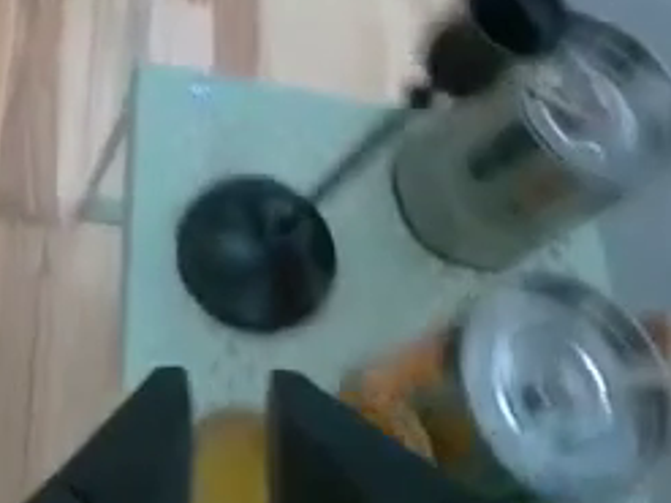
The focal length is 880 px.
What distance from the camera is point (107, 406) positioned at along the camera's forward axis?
0.466 m

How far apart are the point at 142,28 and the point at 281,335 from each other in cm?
30.3

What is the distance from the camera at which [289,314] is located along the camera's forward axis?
352 mm

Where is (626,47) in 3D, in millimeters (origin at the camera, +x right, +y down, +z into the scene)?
(110, -79, 374)

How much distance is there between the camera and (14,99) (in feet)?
1.681

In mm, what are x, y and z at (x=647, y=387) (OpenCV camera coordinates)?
(96, 43, 305)

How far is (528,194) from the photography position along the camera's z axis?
0.366m

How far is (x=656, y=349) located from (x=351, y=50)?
0.389 metres

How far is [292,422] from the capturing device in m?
0.090

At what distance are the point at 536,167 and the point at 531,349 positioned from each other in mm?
91

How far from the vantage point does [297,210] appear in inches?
14.14

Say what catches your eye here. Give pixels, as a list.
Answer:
- amber glass (226, 490)

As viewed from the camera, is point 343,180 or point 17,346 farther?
point 17,346

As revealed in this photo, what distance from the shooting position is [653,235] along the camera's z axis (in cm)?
202.1

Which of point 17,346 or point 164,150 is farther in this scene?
point 17,346

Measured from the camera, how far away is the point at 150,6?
584mm

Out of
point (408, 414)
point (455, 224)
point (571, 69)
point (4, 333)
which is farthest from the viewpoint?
point (4, 333)
